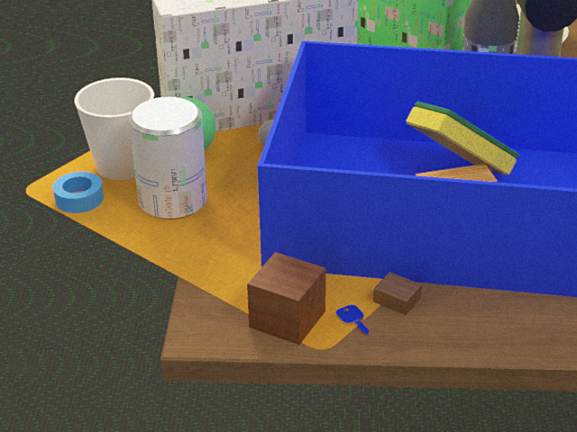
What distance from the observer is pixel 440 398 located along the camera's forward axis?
2137mm

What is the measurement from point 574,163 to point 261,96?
366 mm

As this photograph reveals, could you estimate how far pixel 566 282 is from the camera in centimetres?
102.6

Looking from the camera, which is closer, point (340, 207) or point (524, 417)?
point (340, 207)

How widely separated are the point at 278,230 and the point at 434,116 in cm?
21.3

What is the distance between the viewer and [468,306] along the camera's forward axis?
1.03 m

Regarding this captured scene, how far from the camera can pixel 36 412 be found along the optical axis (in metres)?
2.12

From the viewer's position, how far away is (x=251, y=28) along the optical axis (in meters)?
1.23

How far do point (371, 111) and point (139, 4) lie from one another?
8.355 ft

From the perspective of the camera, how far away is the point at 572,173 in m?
1.20

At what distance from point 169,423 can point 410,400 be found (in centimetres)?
47.2

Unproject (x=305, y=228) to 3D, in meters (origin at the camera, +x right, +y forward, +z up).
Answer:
(0.016, 1.041, -0.012)

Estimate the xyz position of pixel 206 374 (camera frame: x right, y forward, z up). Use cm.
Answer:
(-7.4, 98.3, -14.4)

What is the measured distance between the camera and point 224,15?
1209mm

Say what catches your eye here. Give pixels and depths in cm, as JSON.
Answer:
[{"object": "cup", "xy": [111, 129], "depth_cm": 115.9}, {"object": "sponge", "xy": [462, 138], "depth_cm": 112.1}]

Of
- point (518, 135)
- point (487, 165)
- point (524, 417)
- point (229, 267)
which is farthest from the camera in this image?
point (524, 417)

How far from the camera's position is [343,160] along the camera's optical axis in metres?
1.23

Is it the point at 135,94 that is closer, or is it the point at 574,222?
the point at 574,222
